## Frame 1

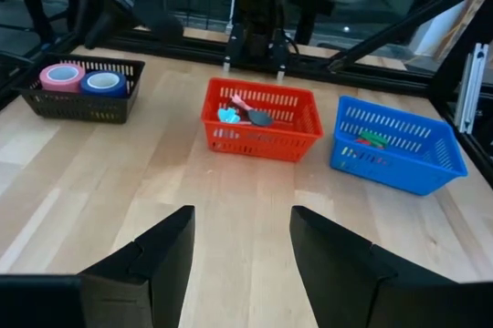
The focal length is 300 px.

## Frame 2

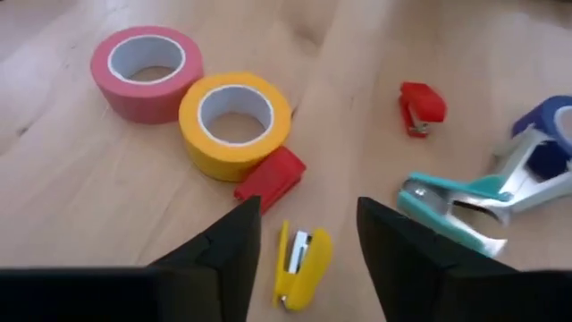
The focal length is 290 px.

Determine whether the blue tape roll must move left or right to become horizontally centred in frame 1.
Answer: Right.
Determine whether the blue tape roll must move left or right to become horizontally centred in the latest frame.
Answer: Left.
